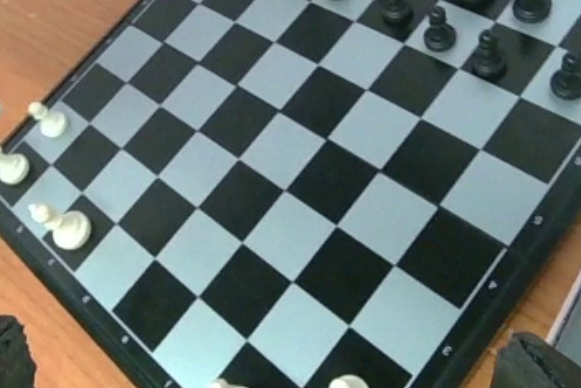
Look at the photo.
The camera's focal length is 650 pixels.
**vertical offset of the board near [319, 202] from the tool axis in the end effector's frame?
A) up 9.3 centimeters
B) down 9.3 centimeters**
B) down 9.3 centimeters

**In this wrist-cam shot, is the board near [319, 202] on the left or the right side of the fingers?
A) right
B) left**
A) right

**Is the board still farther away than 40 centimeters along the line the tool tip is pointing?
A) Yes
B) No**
B) No

